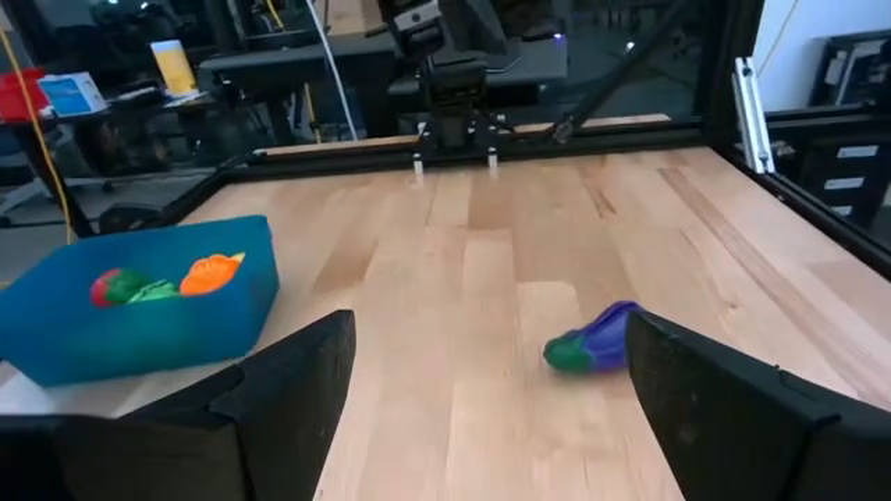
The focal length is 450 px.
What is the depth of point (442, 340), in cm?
33.6
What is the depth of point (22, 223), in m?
2.897
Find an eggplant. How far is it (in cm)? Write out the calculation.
Location: (592, 341)
Opposite edges: (588, 324), (614, 369)
Size in pixels = sqrt((614 - 588)**2 + (369 - 324)**2) = 52 px
Actual size ~ 3.1 cm
Distance from the camera = focal length * actual size / size in pixels = 450 * 3.1 / 52 = 26.8 cm
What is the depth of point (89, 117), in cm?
177.1
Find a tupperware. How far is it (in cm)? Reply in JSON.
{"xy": [132, 313], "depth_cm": 30.5}
